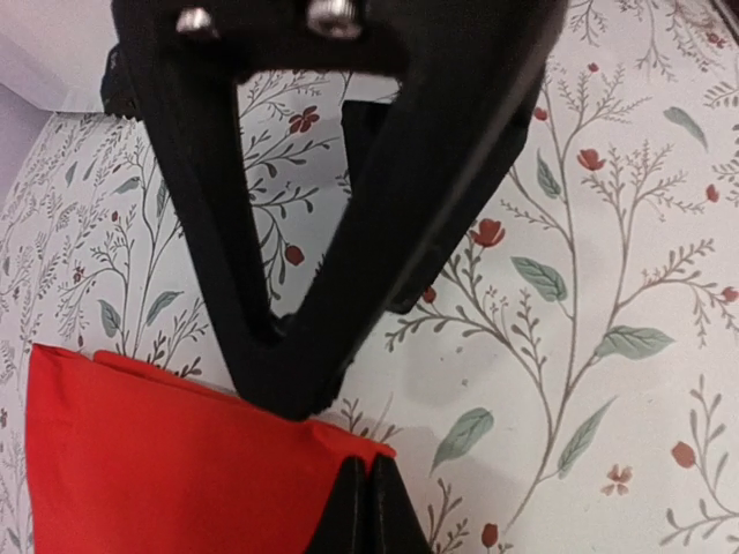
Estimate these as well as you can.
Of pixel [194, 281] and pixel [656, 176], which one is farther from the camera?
Pixel [194, 281].
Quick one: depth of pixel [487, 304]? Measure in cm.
13.3 cm.
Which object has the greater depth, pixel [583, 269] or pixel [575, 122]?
Pixel [575, 122].
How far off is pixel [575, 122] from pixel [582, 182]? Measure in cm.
3.3 cm.
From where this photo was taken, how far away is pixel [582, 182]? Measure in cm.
13.7 cm.
